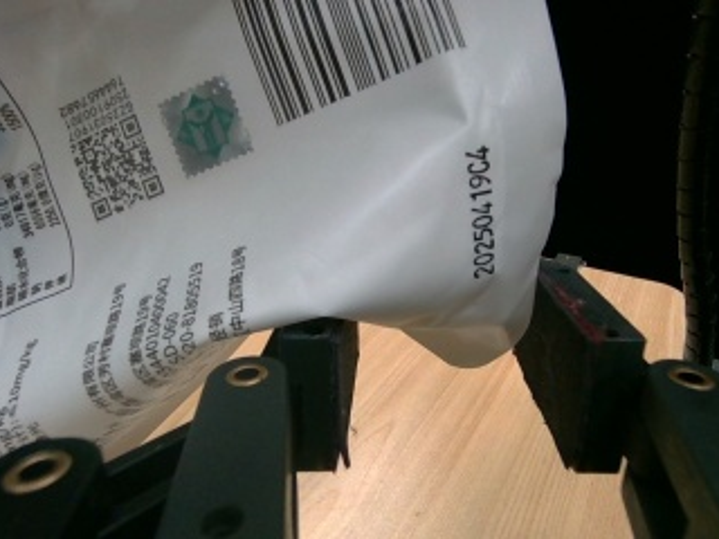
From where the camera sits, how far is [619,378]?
0.07 metres

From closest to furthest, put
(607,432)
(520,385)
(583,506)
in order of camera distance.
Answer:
(607,432), (583,506), (520,385)

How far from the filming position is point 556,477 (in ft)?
0.73

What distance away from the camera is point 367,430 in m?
0.26

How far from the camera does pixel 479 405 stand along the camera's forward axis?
0.27 meters

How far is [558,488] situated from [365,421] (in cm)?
10.2

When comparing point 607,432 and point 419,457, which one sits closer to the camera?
point 607,432

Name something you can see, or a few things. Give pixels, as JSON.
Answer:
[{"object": "white pouch", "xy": [286, 158]}]

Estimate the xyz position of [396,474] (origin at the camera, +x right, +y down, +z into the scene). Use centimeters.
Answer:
(1.8, 9.9, 23.3)

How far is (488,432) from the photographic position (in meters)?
0.25

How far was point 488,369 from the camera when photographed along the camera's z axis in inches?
11.49

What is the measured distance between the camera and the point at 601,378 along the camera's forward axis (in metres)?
0.07

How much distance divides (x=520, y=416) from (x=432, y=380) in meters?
0.05

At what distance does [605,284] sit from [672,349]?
0.259ft

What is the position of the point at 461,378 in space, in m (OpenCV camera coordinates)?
(0.061, 0.065, 0.287)

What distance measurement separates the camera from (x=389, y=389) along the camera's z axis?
0.28 m
